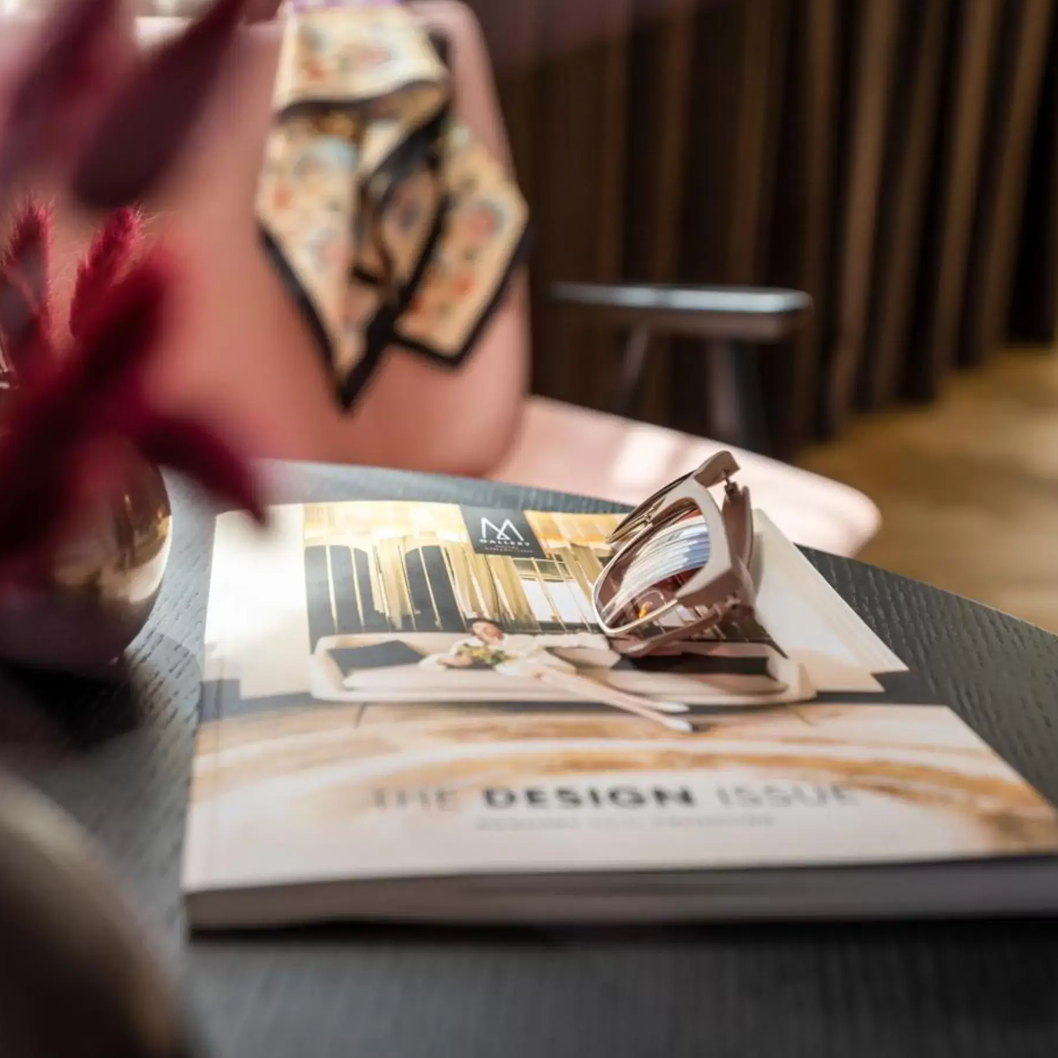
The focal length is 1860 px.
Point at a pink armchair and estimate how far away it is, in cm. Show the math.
Position in the image: (414, 392)
Edge pixels: (65, 225), (875, 511)
Size in the image = √((875 - 65)² + (511 - 225)²) = 859 px
Physical size ≈ 60.9 cm
Distance = focal length × physical size / size in the image = 1860 × 60.9 / 859 = 131.9 cm
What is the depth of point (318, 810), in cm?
53.6
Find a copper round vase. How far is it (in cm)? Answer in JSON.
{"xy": [41, 582], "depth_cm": 59.2}
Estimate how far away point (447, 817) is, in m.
0.533
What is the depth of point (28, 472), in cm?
39.3
